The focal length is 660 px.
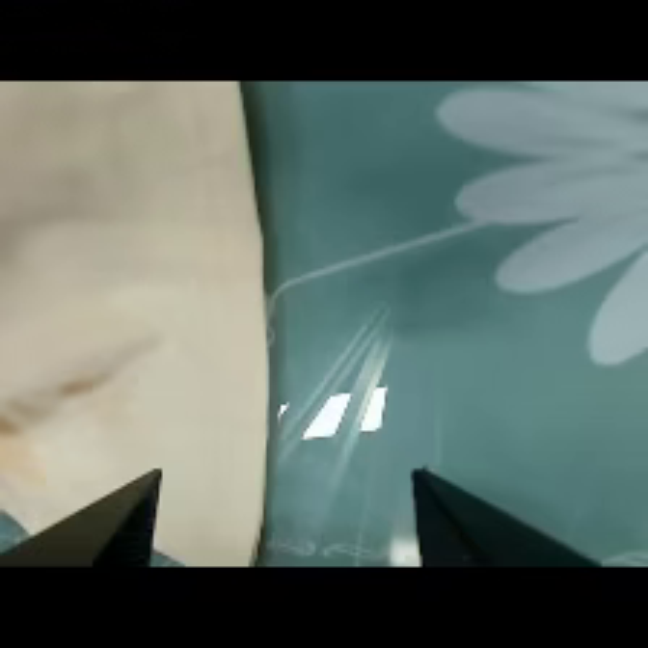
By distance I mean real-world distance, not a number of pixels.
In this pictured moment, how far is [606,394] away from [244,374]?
0.112 metres

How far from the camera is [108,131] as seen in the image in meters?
0.193

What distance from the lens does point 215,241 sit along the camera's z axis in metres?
0.201

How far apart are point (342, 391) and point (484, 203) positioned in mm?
81

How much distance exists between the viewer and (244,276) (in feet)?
0.667

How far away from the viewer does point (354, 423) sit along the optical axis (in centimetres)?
22.4

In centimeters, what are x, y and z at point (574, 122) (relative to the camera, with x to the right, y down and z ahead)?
(6.1, -5.0, 13.9)

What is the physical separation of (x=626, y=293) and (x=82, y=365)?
201 mm

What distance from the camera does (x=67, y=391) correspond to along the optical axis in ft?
0.953

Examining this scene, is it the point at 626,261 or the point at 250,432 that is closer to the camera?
the point at 626,261

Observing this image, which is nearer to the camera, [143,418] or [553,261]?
[553,261]

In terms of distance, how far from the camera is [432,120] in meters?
0.152

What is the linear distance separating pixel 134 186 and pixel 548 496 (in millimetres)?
157

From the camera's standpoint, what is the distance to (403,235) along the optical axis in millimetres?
173

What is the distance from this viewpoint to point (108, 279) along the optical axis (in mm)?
232

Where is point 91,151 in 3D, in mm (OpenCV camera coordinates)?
(-58, -64, 203)

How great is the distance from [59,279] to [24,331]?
44 millimetres

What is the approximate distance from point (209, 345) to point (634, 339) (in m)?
0.129

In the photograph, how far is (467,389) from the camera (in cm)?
19.4

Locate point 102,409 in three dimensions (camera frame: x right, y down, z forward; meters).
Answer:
(-0.077, 0.021, 0.285)
